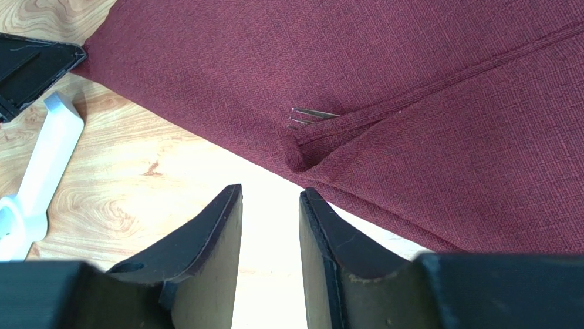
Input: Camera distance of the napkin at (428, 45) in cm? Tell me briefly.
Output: About 18.3 cm.
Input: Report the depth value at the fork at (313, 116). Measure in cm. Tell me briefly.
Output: Approximately 22.1 cm.
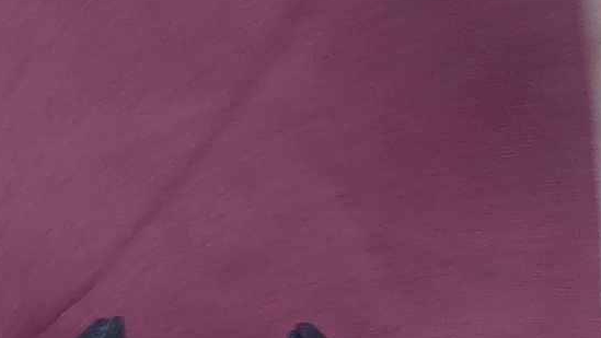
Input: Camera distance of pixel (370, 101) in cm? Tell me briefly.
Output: About 21.7 cm.
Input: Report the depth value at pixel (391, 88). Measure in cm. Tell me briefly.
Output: Approximately 21.6 cm.
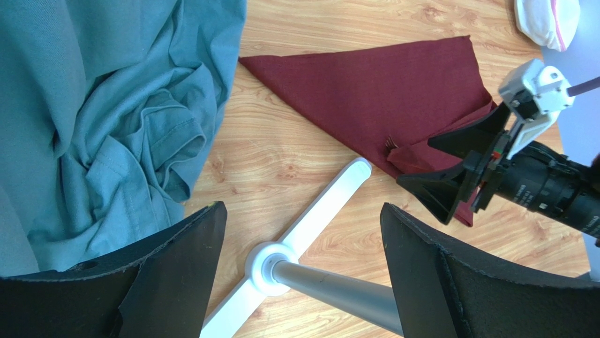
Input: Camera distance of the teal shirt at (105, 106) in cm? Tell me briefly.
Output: About 28.5 cm.
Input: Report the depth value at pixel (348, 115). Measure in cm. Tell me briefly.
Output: Approximately 44.4 cm.
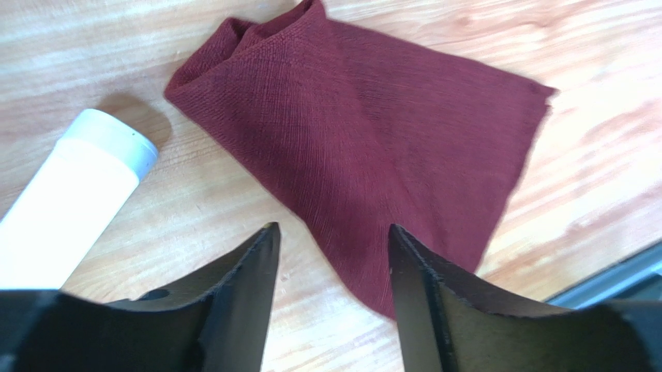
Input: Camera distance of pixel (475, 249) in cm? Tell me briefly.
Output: About 24.6 cm.
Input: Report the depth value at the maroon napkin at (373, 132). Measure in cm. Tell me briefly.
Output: Approximately 17.6 cm.
